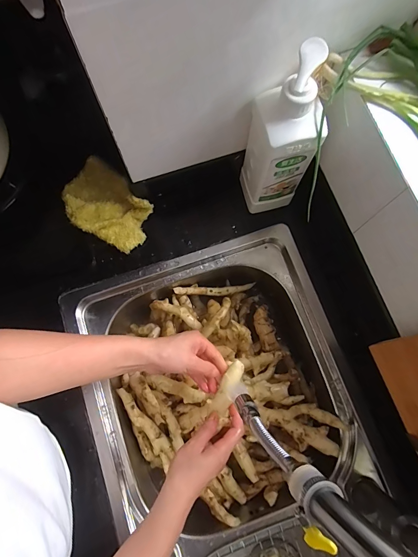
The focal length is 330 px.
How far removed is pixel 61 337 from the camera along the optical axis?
1.318 ft

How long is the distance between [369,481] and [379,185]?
43.7cm

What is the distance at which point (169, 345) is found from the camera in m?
0.43

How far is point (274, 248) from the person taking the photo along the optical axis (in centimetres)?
59.8

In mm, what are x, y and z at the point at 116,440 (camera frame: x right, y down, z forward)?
(-146, 255, 520)

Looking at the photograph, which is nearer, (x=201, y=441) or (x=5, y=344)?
(x=5, y=344)

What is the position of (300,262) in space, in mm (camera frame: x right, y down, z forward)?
(166, -28, 598)

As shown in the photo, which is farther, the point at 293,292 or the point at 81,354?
the point at 293,292

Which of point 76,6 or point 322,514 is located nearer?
point 322,514

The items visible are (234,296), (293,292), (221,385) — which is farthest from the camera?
(234,296)

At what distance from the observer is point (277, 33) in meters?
0.35

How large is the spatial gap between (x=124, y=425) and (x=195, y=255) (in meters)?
0.31

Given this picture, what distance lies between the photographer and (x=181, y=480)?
0.39m

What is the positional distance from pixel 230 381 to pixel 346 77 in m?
0.41

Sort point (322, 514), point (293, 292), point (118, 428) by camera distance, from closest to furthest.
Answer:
point (322, 514) < point (118, 428) < point (293, 292)

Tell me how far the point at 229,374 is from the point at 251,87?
37.6 centimetres

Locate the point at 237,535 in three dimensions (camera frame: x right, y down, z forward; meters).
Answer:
(0.042, 0.382, 0.489)

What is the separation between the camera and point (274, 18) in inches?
13.01

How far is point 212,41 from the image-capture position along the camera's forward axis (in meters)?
0.33

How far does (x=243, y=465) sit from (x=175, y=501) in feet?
0.62

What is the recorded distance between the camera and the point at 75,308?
549 millimetres

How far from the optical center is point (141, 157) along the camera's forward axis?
17.99 inches

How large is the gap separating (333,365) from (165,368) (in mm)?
291
